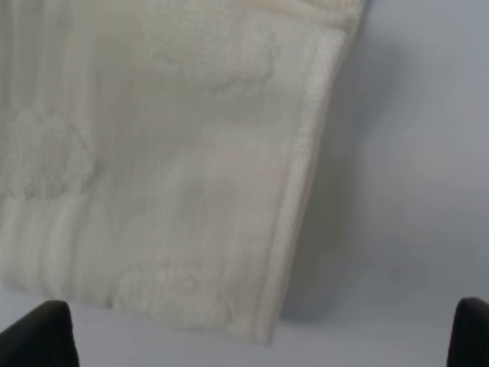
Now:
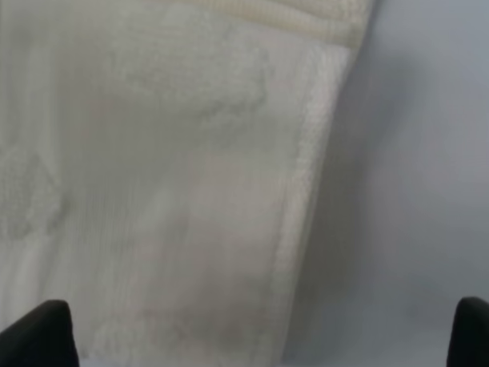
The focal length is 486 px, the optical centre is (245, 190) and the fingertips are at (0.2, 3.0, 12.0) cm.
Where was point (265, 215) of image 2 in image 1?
[270, 178]
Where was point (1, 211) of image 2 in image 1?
[40, 174]
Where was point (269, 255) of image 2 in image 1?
[273, 212]
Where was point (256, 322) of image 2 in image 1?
[261, 271]
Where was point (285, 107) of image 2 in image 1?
[289, 82]
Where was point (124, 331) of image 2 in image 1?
[145, 279]
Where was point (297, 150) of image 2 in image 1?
[299, 120]
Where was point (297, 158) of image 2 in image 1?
[299, 127]
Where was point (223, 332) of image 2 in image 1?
[232, 281]
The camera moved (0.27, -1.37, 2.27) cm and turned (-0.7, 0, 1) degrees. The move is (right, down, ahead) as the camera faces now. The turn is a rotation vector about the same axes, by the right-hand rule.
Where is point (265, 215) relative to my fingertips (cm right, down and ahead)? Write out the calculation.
Same point in image 1: (270, 178)
Lens distortion: small
Without the rotation = (270, 178) rotated by (0.7, 0, -1) degrees = (270, 172)
Parallax in y = 172 − 215 = -43 px
Pixels from centre = 172 − 190 = -18 px
Depth = (focal length × move down − pixels from centre × move ahead) ÷ parallax = (486 × (-1.37) − (-18) × 2.27) ÷ (-43) = (-665.82 − (-40.86)) ÷ (-43) = -624.96 ÷ (-43) = 14.5 cm
Right of the camera = (x − centre x) × depth ÷ focal length = (265 − 245) × 14.5 ÷ 486 = 0.6 cm
Down from the camera = (y − centre y) × depth ÷ focal length = (215 − 190) × 14.5 ÷ 486 = 0.7 cm
From the fingertips = (right, down, depth) − fingertips = (0.6, 0.7, 14.5) − (0.2, 3.0, 12.0) = (0.4, -2.3, 2.5) cm
Would closing now pinch that exact spot? no
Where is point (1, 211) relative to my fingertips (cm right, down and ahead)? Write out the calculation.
Same point in image 1: (40, 174)
Lens distortion: small
Without the rotation = (40, 174) rotated by (0.7, 0, -1) degrees = (40, 172)
Parallax in x = 40 − 1 = 39 px
Pixels from centre = 40 − 245 = -205 px
Depth = (focal length × move right − pixels from centre × move ahead) ÷ parallax = (486 × 0.27 − (-205) × 2.27) ÷ 39 = (131.22 − (-465.35)) ÷ 39 = 596.57 ÷ 39 = 15.3 cm
Right of the camera = (x − centre x) × depth ÷ focal length = (1 − 245) × 15.3 ÷ 486 = -7.7 cm
Down from the camera = (y − centre y) × depth ÷ focal length = (211 − 190) × 15.3 ÷ 486 = 0.7 cm
From the fingertips = (right, down, depth) − fingertips = (-7.7, 0.7, 15.3) − (0.2, 3.0, 12.0) = (-7.9, -2.3, 3.3) cm
Would closing now pinch that exact spot? no
